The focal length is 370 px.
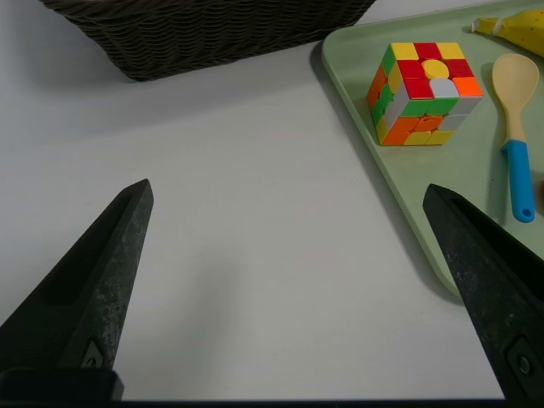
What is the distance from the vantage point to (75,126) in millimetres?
287

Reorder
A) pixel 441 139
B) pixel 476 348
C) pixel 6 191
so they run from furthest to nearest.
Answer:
pixel 441 139, pixel 6 191, pixel 476 348

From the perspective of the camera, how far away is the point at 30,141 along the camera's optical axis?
27.8 centimetres

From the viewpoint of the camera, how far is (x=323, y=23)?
328mm

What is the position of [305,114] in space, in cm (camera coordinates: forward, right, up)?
(31.1, 2.8, 7.6)

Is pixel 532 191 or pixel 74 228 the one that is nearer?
pixel 74 228

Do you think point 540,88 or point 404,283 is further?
point 540,88

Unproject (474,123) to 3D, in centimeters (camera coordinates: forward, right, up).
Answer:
(32.0, 17.4, 6.9)

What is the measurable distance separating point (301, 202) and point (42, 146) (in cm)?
20.6

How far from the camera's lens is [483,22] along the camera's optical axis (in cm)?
36.4

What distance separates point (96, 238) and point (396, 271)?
21.2cm

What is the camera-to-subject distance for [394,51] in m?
0.269

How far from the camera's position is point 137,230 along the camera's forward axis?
10.7 centimetres

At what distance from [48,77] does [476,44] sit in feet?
1.324

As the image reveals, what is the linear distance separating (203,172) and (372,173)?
0.432 feet

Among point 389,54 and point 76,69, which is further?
point 76,69

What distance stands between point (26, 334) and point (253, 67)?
306mm

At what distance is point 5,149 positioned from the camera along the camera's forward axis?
273mm

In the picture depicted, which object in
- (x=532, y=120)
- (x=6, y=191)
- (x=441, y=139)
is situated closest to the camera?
(x=6, y=191)

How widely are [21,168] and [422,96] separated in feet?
0.968

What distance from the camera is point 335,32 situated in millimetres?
338

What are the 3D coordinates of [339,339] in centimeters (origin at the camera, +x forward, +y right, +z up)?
(23.0, 4.2, -8.5)

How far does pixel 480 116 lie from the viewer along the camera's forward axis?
324mm
